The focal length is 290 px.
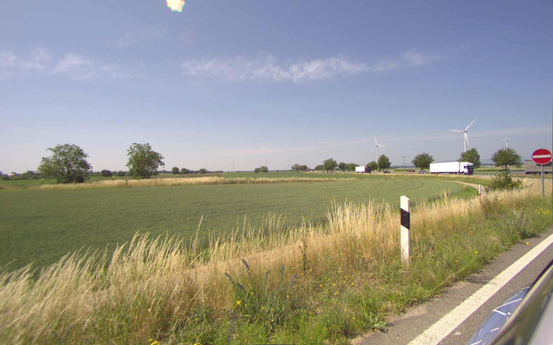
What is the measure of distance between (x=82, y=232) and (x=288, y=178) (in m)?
48.8

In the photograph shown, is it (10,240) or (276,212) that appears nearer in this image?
(10,240)

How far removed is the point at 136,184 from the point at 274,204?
1593 inches

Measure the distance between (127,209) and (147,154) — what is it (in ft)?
197

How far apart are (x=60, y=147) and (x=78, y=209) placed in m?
65.8

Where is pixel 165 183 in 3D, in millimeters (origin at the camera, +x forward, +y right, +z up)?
(56872, -21378, -2752)

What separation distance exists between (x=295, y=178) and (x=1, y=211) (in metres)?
48.3

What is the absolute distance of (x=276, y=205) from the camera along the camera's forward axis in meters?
25.0

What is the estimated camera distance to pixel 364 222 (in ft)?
62.8

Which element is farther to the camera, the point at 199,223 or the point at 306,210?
the point at 306,210

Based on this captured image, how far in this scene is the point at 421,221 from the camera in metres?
8.31

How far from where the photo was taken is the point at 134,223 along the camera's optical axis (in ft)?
60.3

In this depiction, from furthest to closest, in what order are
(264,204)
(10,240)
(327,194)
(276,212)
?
(327,194) → (264,204) → (276,212) → (10,240)

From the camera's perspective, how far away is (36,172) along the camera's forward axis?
7492 centimetres

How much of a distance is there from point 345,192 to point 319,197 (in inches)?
223

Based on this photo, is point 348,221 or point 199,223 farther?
point 348,221

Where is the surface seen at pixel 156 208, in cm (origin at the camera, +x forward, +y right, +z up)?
(2435, -988, -326)

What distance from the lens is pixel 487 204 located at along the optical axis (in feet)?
36.1

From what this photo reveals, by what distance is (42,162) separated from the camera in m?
75.7

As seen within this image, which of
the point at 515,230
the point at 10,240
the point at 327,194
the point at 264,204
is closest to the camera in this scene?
the point at 515,230

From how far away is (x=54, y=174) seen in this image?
7373 cm

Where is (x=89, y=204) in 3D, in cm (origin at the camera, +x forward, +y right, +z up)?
(2786, -1786, -332)

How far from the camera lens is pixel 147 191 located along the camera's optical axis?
4077cm
